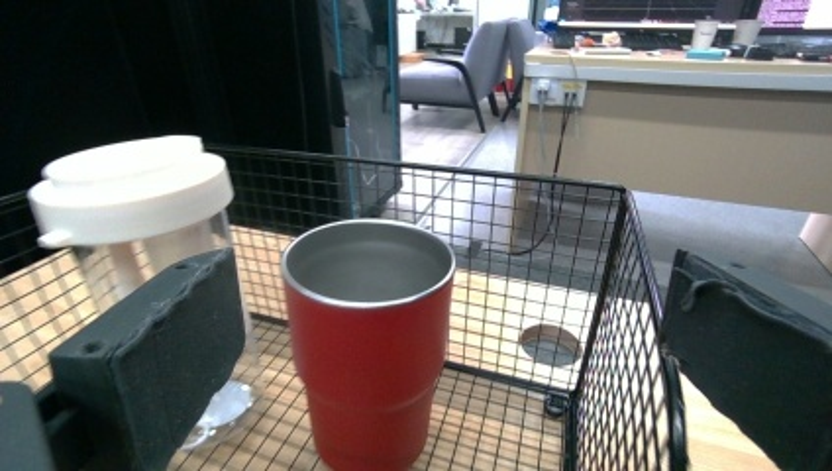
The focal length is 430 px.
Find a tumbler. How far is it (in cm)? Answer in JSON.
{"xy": [367, 332], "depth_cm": 18.1}
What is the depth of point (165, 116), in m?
1.28
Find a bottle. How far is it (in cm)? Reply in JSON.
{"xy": [138, 207], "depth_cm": 18.5}
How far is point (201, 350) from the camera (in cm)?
7.3
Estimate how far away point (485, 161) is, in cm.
255.3
